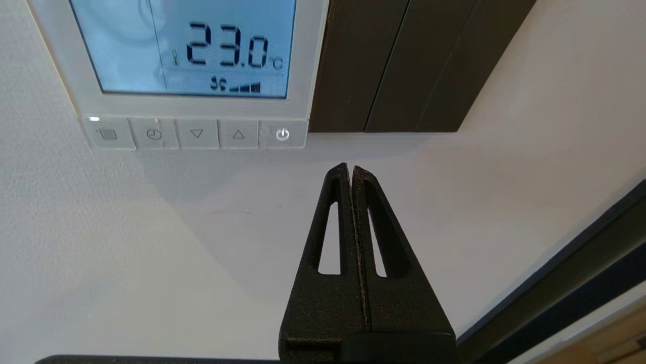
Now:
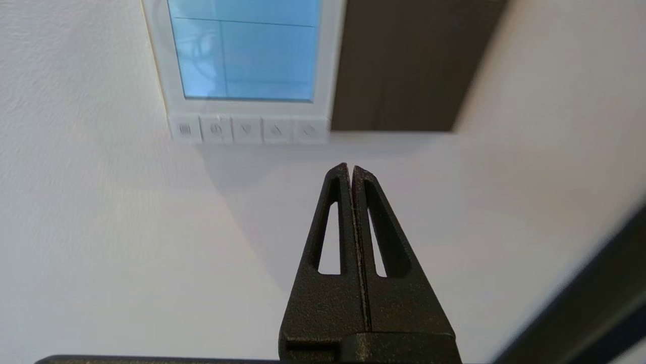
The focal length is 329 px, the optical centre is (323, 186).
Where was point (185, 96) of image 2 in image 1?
[103, 89]
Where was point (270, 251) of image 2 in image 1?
[235, 263]
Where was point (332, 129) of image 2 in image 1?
[311, 131]
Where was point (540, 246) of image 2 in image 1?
[527, 246]
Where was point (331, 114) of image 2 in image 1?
[311, 114]
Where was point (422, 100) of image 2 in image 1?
[427, 98]
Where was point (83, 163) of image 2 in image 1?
out of view
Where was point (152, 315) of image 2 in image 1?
[96, 333]
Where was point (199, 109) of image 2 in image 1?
[127, 109]
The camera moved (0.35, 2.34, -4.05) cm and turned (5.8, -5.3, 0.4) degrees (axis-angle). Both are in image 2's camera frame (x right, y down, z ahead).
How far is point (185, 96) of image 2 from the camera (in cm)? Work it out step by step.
In image 1: (103, 89)
Lens distortion: small
Corrected for the turn = (103, 89) rotated by (-5.8, 5.3, -0.4) degrees = (148, 130)
Parallax in x = 148 − 185 = -37 px
Pixels from centre = 148 − 323 = -175 px
Depth = (focal length × move right − pixels from centre × move ahead) / parallax = (329 × 0.35 − (-175) × (-4.05)) / (-37) = (115.15 − 708.75) / (-37) = -593.6 / (-37) = 16.0 cm
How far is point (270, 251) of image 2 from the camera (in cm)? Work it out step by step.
In image 1: (235, 263)
Lens distortion: small
Corrected for the turn = (235, 263) rotated by (-5.8, 5.3, -0.4) degrees = (266, 298)
Parallax in y = 298 − 251 = 47 px
Pixels from centre = 298 − 186 = 112 px
Depth = (focal length × move down − pixels from centre × move ahead) / parallax = (329 × 2.34 − 112 × (-4.05)) / 47 = (769.86 − (-453.6)) / 47 = 1223.46 / 47 = 26.0 cm
